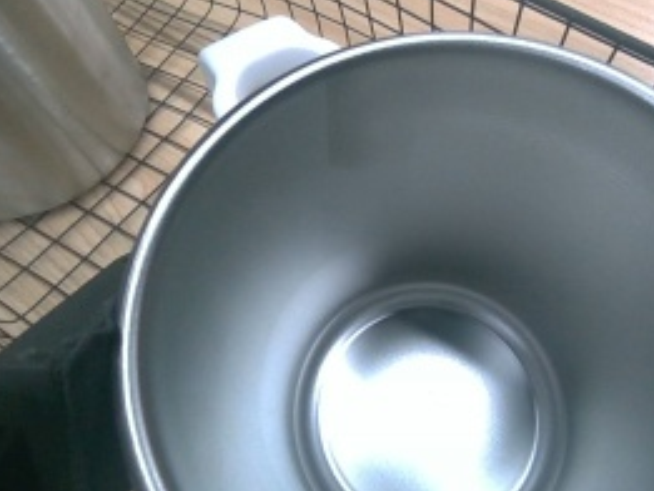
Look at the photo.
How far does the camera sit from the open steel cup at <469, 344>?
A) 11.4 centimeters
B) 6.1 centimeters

A

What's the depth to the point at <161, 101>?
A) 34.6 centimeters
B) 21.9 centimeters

B

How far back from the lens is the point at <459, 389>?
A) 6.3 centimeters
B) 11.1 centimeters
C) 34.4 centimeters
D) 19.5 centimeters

B

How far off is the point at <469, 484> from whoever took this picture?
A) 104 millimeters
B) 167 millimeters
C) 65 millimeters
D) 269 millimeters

A

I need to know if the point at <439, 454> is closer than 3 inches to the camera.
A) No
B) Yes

A

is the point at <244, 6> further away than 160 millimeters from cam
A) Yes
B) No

A

